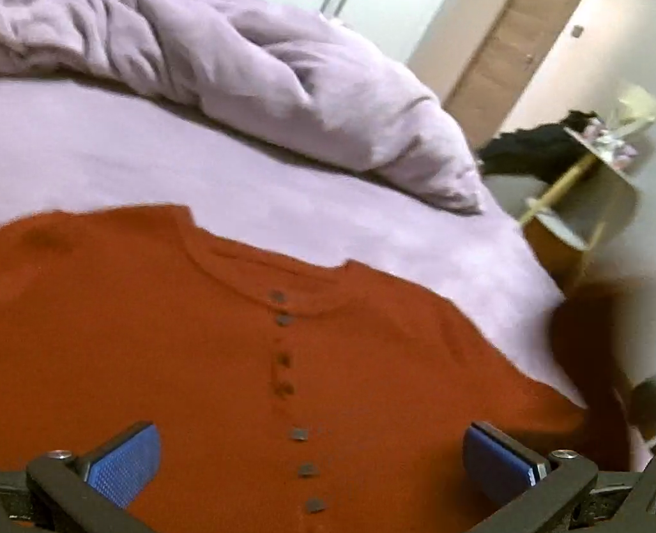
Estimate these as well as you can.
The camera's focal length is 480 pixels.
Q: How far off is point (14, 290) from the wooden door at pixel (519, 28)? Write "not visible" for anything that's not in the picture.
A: 3865 mm.
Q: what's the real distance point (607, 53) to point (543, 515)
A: 3061 mm.
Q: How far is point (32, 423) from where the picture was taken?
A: 202 mm.
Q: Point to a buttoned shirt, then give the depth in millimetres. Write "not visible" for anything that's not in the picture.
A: (155, 347), 290 mm
